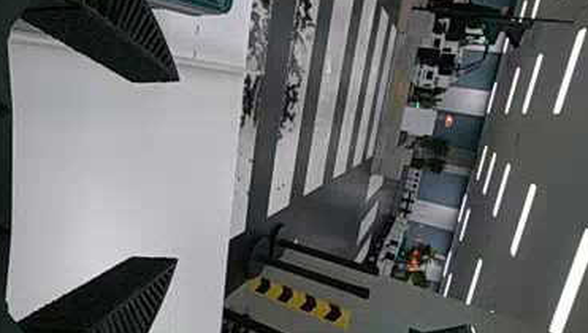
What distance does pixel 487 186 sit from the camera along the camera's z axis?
9586mm

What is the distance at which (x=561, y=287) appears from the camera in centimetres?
367.7

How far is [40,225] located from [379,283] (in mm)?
2929

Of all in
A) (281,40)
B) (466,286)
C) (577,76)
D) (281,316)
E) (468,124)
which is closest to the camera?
(281,40)

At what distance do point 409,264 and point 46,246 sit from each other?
11313 mm

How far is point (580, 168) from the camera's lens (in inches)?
154.85

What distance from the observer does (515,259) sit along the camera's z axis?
5.508 meters

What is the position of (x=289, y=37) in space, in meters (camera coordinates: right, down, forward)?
(-0.032, -0.891, 2.373)

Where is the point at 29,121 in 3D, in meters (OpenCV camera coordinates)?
(-0.248, -0.042, 0.324)

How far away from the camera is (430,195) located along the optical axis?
14.428 metres

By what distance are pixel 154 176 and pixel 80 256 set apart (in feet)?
0.436

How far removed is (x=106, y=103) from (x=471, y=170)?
15293 millimetres

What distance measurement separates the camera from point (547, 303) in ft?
12.834

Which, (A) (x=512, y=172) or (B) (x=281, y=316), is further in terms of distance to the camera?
(A) (x=512, y=172)

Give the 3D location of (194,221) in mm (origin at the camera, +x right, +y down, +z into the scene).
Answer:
(-170, 93, 586)

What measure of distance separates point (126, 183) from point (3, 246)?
1.092 ft

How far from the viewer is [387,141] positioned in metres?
6.928

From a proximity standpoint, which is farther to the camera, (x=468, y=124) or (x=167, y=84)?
(x=468, y=124)

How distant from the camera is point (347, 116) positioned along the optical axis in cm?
420.0

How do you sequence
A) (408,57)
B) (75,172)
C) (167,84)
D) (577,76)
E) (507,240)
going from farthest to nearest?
(408,57)
(507,240)
(577,76)
(167,84)
(75,172)

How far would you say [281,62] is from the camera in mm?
2347

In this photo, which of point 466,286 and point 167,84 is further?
point 466,286

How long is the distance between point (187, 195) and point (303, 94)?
2.369 m
